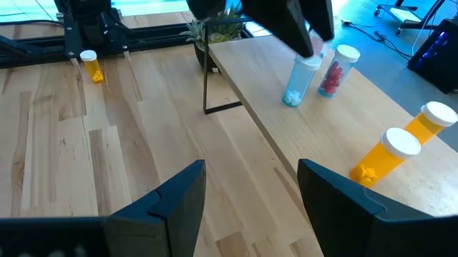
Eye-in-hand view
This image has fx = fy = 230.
With the gripper as reference, the white cap at (x=439, y=113) sits to the right.
With the gripper as reference, the yellow medicine bottle at (x=88, y=56) sits to the left.
The remaining forward travel before the fingers are even with the yellow medicine bottle at (x=88, y=56) is 0.347 metres.
The gripper's vertical error to the yellow medicine bottle at (x=88, y=56), expressed in its own frame, is 0.033 metres up.
Along the camera's viewing axis, the white cap at (x=439, y=113) is 0.205 metres out.
